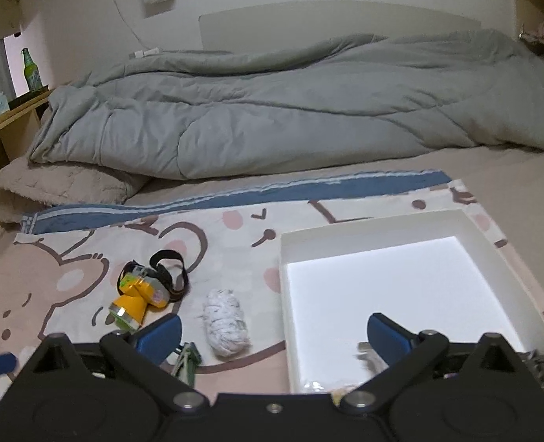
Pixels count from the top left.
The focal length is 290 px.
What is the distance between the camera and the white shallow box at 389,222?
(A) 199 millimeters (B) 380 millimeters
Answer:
B
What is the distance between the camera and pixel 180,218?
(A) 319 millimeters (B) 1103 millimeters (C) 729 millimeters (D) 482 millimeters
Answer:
D
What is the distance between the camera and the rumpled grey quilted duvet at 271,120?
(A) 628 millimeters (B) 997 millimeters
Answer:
A
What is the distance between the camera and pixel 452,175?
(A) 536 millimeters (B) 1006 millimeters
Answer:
A
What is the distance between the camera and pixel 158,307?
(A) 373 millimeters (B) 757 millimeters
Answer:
A
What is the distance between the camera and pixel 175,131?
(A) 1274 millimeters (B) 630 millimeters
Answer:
B
